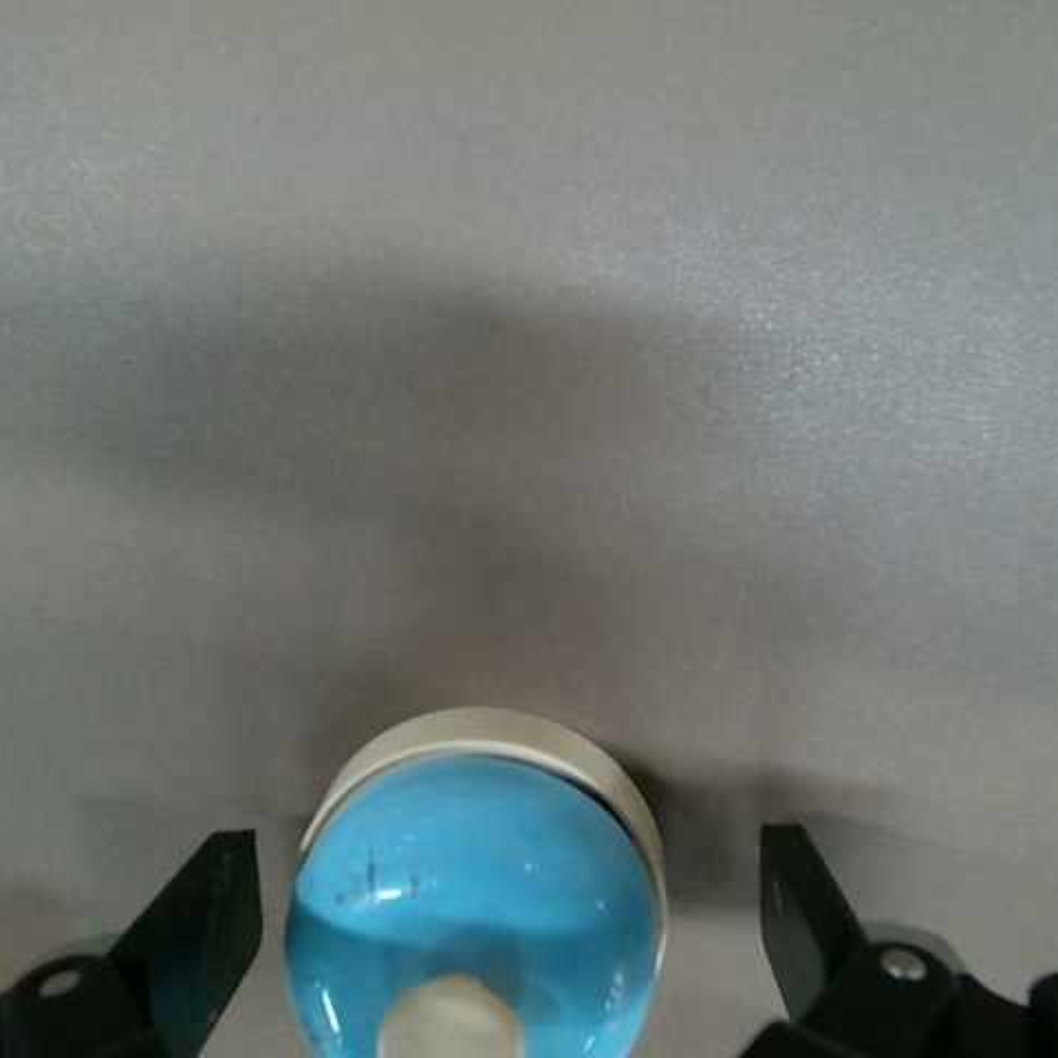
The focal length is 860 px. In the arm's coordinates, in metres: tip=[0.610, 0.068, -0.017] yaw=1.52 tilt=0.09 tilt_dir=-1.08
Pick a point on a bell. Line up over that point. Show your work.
Bell: at (477, 871)
Spot straight below the gripper: (508, 842)
Error right in the image ≈ 0.001 m
Error up in the image ≈ 0.018 m (measured in the arm's xy plane; from this camera angle, the point appears below the landing spot)
Image right, in the arm's axes = (cos(yaw), sin(yaw)) = (cos(1.52), sin(1.52)) = (0.051, 0.999)
Image up, in the arm's axes = (-sin(yaw), cos(yaw)) = (-0.999, 0.051)
Move = error right * image right + error up * image up = 0.001 * (0.051, 0.999) + 0.018 * (-0.999, 0.051) = (-0.018, 0.002) m
Goal = tip + move = (0.610, 0.068) + (-0.018, 0.002) = (0.592, 0.070) m
Distance to move = sqrt((-0.018)^2 + 0.002^2) = 0.018 m
Lined up to begin with (within 0.02 m)? 0.018 < 0.02, so yes
